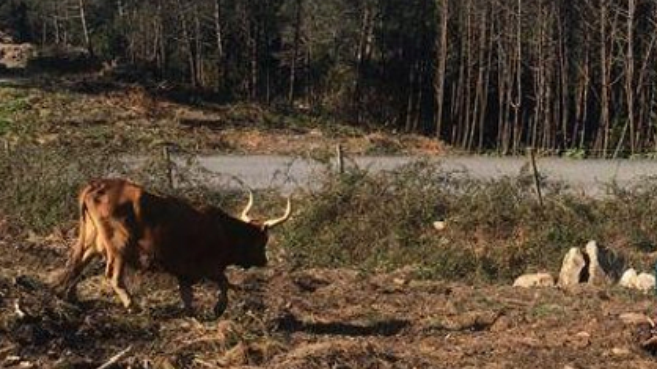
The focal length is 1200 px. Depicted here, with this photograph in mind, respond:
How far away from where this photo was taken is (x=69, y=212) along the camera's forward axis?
18826 millimetres

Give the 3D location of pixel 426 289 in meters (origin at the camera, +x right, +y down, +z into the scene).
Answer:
(1.13, 1.21, 13.79)

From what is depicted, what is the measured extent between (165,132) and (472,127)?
73.4ft

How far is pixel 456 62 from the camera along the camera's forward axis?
2118 inches

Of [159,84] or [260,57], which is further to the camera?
[260,57]

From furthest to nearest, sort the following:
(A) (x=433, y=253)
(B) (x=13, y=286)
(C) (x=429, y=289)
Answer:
(A) (x=433, y=253)
(C) (x=429, y=289)
(B) (x=13, y=286)

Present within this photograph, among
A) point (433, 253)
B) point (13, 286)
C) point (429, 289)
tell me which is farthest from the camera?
point (433, 253)

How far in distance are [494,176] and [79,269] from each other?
1353 centimetres

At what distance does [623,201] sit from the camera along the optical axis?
18179 millimetres

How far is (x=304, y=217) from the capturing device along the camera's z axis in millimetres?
18363

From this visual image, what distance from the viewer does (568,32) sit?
1943 inches

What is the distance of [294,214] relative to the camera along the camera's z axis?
18.4 m

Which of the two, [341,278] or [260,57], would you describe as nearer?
[341,278]

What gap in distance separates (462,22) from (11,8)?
21138 mm

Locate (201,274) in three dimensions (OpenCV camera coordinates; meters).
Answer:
(-1.18, 0.84, 11.45)

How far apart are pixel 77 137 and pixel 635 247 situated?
16.3 metres

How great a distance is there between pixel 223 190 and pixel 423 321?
28.5 feet

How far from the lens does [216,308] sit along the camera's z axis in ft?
37.1

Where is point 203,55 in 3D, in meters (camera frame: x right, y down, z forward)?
(-5.61, -5.84, 54.84)

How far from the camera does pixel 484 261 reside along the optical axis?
1698cm

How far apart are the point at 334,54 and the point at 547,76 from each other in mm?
10248

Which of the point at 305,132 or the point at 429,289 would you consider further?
the point at 305,132

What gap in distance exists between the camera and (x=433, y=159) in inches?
1116
